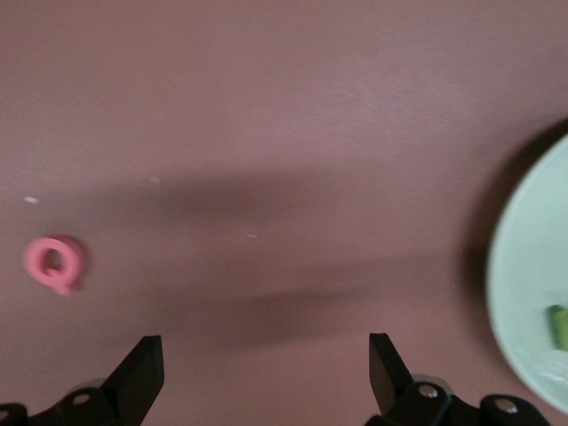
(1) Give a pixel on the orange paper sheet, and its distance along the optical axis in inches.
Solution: can't see any orange paper sheet
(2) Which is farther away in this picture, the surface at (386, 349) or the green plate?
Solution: the green plate
